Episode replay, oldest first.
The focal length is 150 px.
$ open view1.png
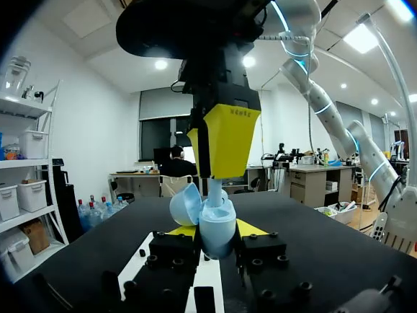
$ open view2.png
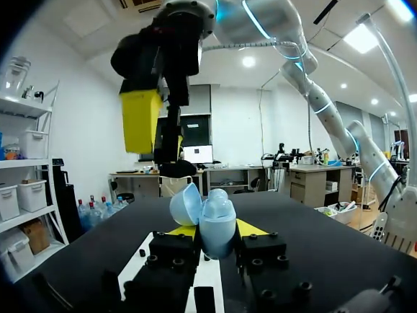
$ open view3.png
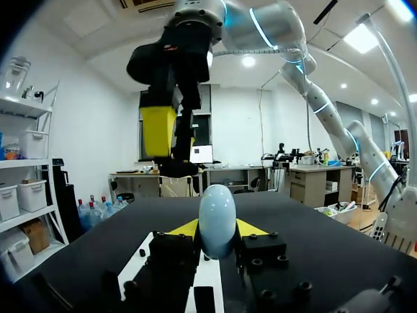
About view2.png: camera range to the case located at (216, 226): 0.08 m
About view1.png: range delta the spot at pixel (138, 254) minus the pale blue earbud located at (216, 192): 0.13 m
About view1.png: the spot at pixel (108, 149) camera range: 2.26 m
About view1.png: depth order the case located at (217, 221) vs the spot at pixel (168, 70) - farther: The spot at pixel (168, 70)
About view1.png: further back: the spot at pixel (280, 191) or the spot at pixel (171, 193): The spot at pixel (280, 191)
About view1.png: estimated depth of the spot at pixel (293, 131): 2.67 m
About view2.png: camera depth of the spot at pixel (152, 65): 0.08 m
